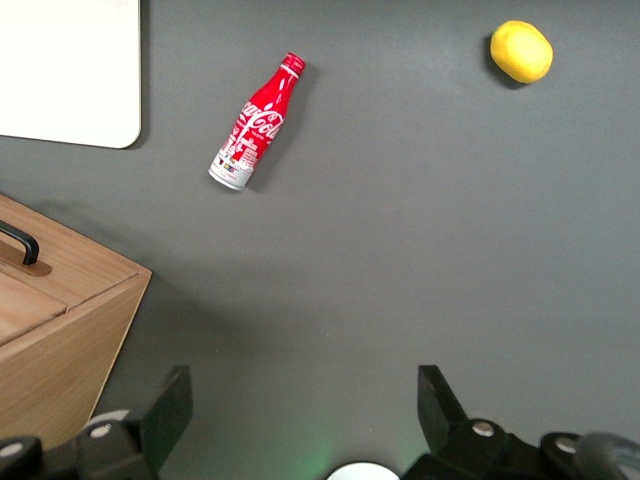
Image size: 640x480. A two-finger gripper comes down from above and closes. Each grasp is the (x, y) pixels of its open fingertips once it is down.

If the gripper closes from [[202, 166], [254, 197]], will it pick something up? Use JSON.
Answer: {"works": false, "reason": "off_balance"}

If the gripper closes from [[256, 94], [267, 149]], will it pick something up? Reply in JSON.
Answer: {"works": false, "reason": "too_narrow"}

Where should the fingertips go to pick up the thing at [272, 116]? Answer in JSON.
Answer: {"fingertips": [[239, 107], [284, 137]]}

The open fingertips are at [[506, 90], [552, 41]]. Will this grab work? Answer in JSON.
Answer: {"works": true}

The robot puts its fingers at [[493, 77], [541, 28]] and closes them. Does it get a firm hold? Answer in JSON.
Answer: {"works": true}

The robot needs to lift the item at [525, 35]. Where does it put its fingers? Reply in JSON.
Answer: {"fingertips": [[517, 19], [517, 89]]}

